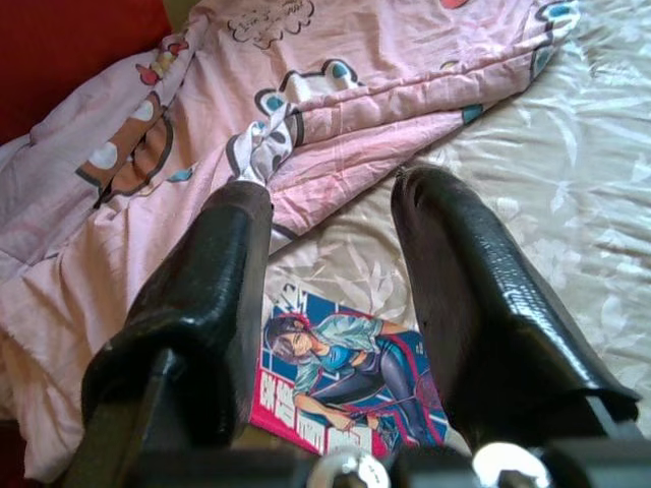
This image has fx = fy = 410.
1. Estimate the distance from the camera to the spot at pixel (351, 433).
15.6 inches
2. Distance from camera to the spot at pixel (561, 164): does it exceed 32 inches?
No
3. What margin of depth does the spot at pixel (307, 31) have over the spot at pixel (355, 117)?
5.6 inches
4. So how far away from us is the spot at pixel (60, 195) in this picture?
20.9 inches
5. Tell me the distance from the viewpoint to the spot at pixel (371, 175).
21.2 inches
